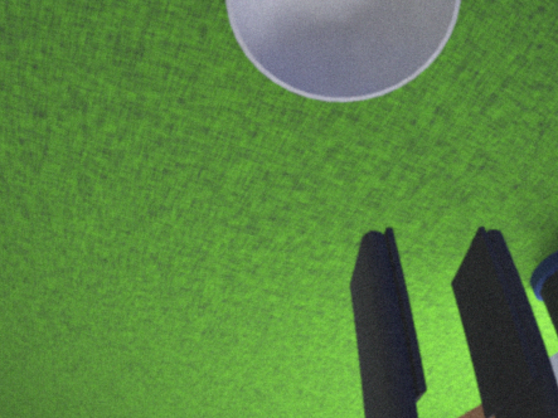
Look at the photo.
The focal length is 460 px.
Between the surface at (459, 368) and the surface at (522, 254), the one that lies farther from the camera is the surface at (459, 368).
The front-to-back separation from the surface at (27, 202) back to the surface at (538, 263) is 9 cm.
The camera depth at the surface at (355, 3) is 28 cm.
